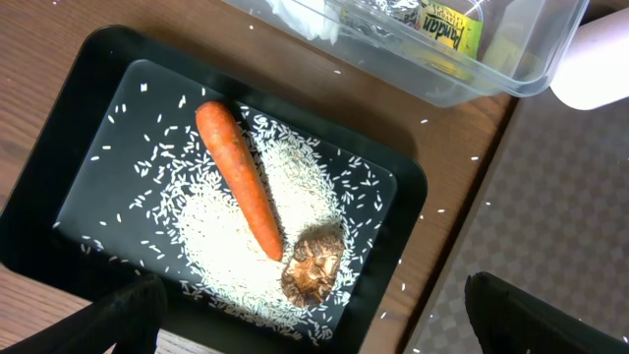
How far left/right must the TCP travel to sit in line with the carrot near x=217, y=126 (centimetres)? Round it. 7 cm left
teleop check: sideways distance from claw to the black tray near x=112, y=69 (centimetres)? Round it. 16 cm left
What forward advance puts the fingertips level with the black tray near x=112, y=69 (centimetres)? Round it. 19 cm
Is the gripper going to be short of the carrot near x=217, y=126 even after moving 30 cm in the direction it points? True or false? False
